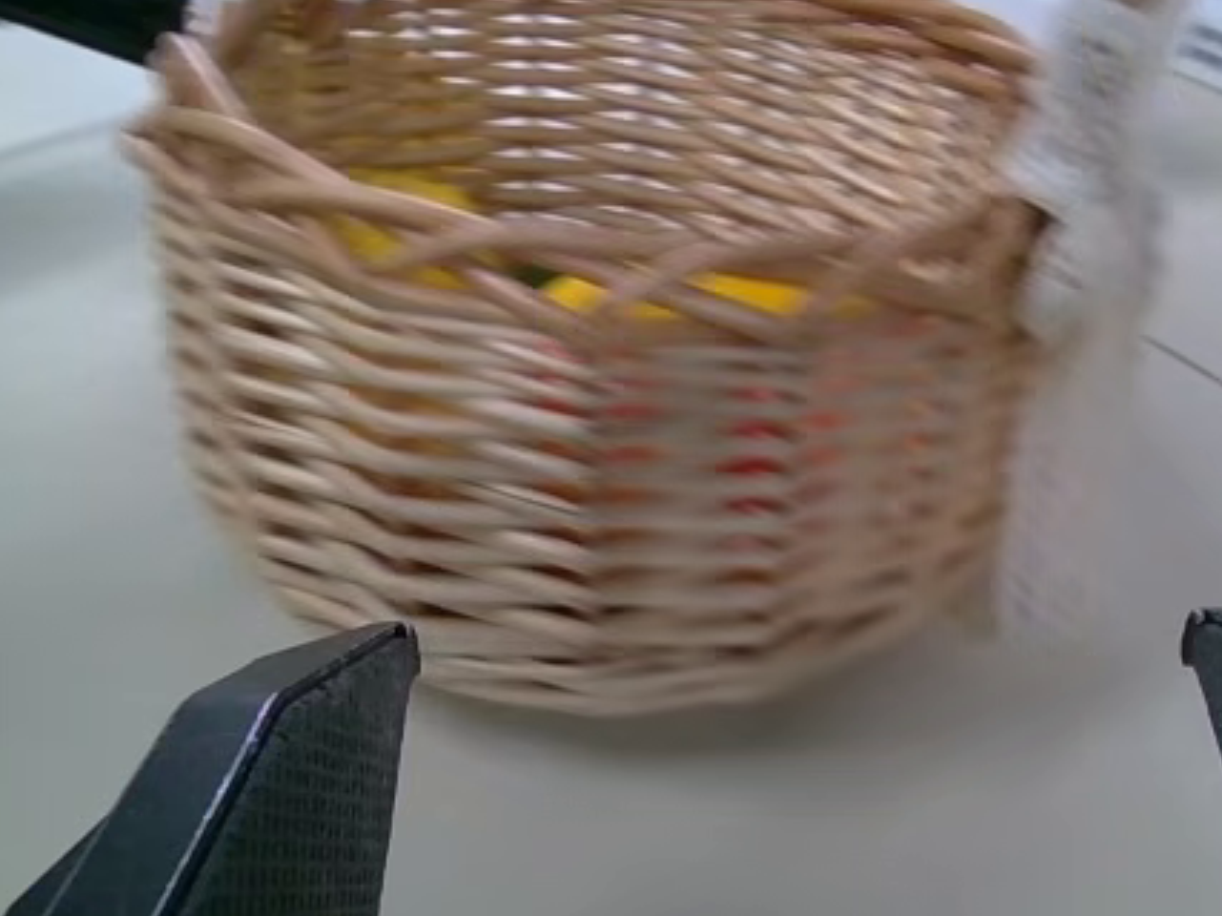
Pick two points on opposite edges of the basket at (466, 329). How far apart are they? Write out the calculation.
Physical span ~ 15.4 cm
Opposite edges: (173, 347), (1010, 297)
Span in the image = sqrt((1010 - 173)**2 + (347 - 297)**2) = 838 px
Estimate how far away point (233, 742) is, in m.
0.070
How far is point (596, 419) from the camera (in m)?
0.170
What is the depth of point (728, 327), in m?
0.163
